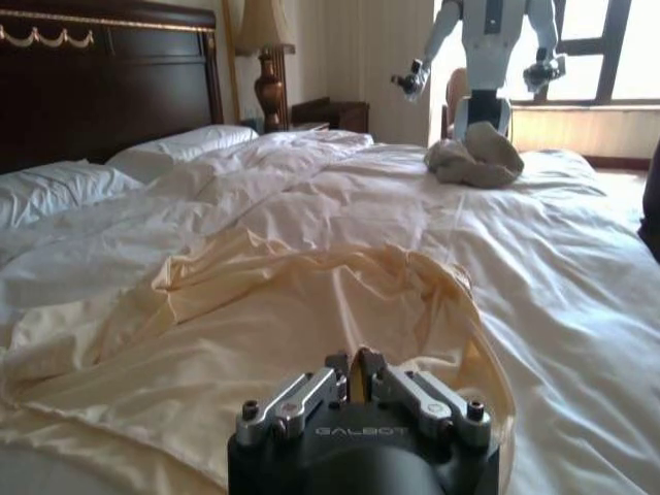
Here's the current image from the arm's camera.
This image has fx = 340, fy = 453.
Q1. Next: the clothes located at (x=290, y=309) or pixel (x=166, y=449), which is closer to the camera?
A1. I'd say pixel (x=166, y=449).

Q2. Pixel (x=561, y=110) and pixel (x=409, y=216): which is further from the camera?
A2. That's pixel (x=561, y=110).

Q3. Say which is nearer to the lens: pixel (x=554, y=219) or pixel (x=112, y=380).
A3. Pixel (x=112, y=380) is the nearer one.

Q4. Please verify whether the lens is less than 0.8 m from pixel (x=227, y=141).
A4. No.

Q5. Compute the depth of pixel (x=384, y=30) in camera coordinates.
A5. Looks like 3.412 m.

